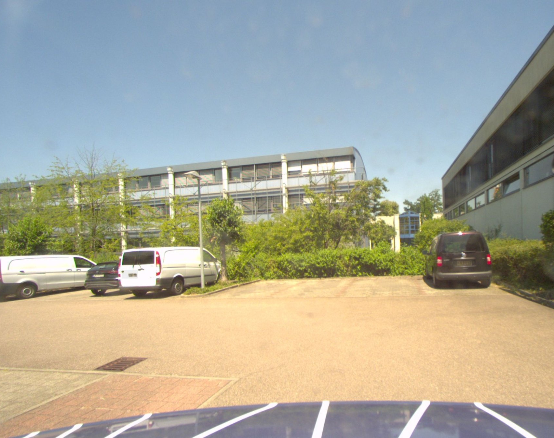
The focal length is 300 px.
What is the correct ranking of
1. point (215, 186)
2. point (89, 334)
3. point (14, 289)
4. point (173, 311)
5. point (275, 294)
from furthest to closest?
point (215, 186)
point (14, 289)
point (275, 294)
point (173, 311)
point (89, 334)

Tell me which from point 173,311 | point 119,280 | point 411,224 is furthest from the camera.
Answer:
point 411,224

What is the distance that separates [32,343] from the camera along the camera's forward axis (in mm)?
7138

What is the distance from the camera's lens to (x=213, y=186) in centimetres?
3070

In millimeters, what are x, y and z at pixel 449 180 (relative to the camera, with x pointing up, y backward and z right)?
(4335, -30494, 18950)

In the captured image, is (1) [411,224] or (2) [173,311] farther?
(1) [411,224]

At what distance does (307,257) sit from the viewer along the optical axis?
14.7m

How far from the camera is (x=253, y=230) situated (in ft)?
58.7

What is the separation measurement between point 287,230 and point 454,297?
967 cm

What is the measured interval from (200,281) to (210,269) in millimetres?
2453

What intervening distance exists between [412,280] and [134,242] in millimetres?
24850

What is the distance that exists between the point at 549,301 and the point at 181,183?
102 ft

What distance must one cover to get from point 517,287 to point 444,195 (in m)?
30.3

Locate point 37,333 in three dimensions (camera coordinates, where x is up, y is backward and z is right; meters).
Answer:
(-2.84, -8.04, -5.73)

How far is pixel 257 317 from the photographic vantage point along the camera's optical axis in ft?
24.9

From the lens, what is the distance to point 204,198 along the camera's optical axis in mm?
30984

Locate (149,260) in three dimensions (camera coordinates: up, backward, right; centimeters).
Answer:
(-154, -1137, -440)

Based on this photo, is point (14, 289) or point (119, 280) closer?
point (119, 280)

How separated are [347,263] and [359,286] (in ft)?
8.45

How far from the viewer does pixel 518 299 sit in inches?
271

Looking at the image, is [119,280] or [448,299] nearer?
[448,299]

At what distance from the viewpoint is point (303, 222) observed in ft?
51.8

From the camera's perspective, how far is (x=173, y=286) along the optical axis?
38.6 feet
